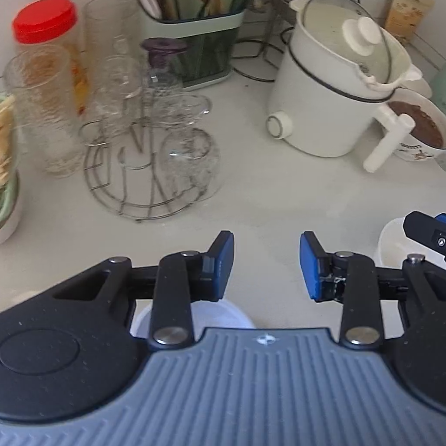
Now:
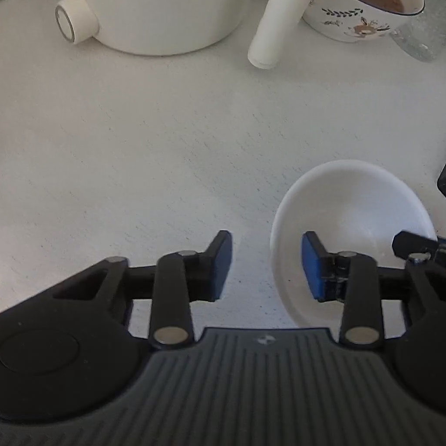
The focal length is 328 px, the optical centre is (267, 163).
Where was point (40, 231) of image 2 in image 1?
[260, 229]
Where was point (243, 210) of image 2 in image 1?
[358, 237]
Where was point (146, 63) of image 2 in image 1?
[311, 158]
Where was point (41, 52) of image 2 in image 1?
[249, 136]
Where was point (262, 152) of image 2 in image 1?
[366, 213]
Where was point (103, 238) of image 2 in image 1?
[294, 238]
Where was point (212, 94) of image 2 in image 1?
[343, 181]
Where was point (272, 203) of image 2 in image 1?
[370, 236]
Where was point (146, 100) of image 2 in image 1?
[312, 178]
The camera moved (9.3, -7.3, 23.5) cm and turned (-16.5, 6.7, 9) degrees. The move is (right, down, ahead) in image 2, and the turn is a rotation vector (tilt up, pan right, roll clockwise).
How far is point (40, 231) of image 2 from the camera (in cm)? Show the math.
Same point in image 1: (260, 229)
Lens distortion: too large to triangulate
Depth ≈ 16.8 cm
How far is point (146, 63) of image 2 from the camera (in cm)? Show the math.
Same point in image 1: (311, 158)
Lens distortion: too large to triangulate
Depth ≈ 24.2 cm
